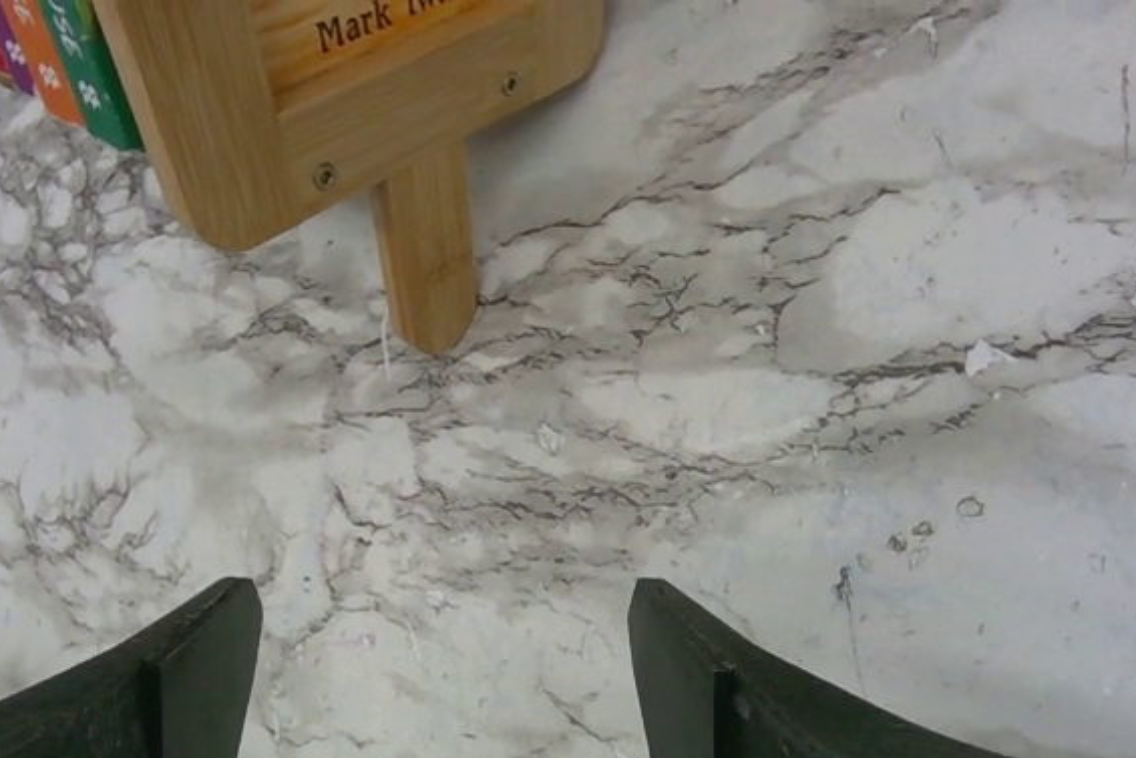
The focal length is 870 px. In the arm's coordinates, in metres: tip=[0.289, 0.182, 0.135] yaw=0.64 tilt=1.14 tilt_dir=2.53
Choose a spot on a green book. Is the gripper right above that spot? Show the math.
Green book: pixel (79, 39)
Spot straight below the gripper: (693, 606)
Gap right in the image ≈ -0.091 m
Gap up in the image ≈ 0.134 m
Image right, in the arm's axes = (cos(yaw), sin(yaw)) = (cos(0.64), sin(0.64)) = (0.802, 0.597)
Image up, in the arm's axes = (-sin(yaw), cos(yaw)) = (-0.597, 0.802)
Move = gap right * image right + gap up * image up = -0.091 * (0.802, 0.597) + 0.134 * (-0.597, 0.802) = (-0.153, 0.053) m
Target = tip + move = (0.289, 0.182) + (-0.153, 0.053) = (0.136, 0.235) m
Length of the move = sqrt((-0.153)^2 + 0.053^2) = 0.162 m
Lined up (within 0.02 m)? 0.162 >= 0.02, so no
